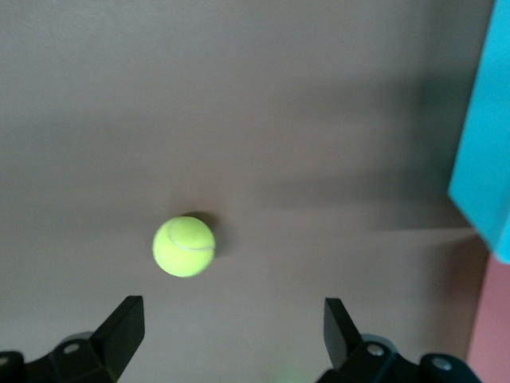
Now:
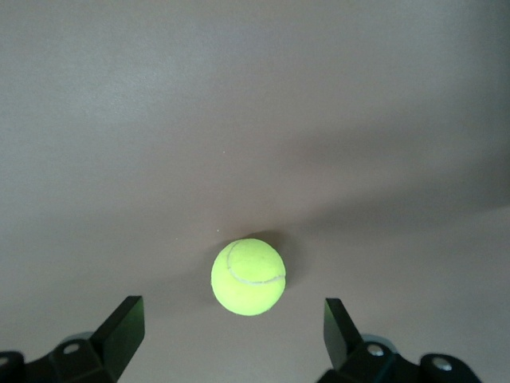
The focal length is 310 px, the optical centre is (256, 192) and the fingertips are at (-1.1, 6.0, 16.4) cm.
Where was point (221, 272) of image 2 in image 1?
[162, 238]
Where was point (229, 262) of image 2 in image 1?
[170, 231]
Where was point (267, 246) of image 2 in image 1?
[202, 223]
